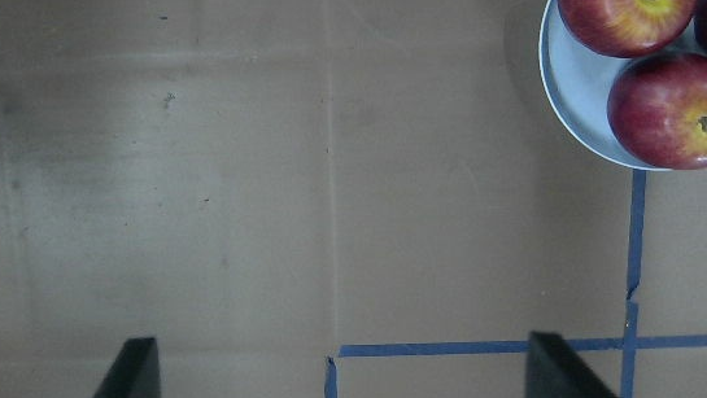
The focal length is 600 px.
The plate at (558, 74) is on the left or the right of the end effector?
For the plate at (558, 74), it's right.
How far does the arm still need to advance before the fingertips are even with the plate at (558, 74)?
Roughly 11.0 inches ahead of the tips.
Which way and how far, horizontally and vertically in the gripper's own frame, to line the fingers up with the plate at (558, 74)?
It's 6.8 inches right and 2.8 inches up.
